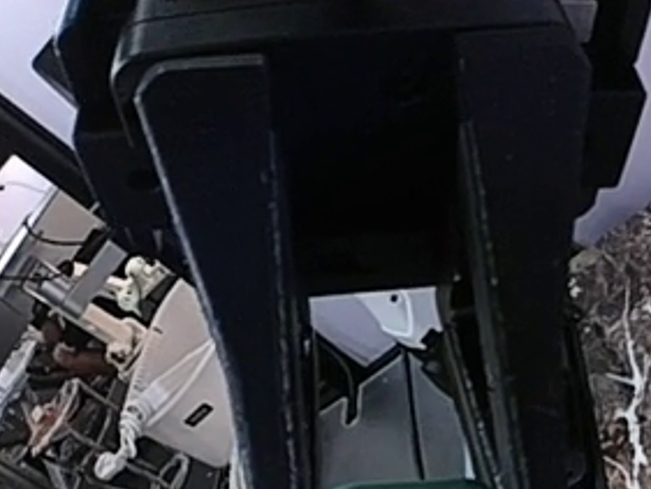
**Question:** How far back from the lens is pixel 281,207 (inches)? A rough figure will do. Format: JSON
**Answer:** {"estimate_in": 4}

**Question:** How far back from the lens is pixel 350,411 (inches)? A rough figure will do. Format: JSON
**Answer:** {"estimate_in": 35}

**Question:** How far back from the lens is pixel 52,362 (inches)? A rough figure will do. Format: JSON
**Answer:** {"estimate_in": 134}

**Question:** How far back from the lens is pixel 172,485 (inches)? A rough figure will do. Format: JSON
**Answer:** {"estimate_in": 130}

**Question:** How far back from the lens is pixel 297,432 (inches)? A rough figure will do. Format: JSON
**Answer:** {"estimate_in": 4}

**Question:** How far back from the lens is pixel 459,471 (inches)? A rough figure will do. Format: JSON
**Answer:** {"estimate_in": 26}

